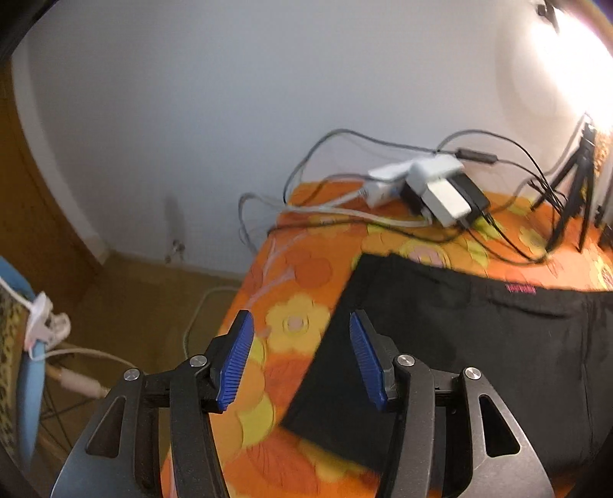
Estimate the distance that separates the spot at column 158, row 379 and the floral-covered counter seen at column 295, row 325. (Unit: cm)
16.6
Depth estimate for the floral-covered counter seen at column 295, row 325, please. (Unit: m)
0.225
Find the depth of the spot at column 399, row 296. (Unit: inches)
8.4
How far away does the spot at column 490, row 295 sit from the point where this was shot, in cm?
18.4
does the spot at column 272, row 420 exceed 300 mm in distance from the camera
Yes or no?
no
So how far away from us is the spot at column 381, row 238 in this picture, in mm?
278
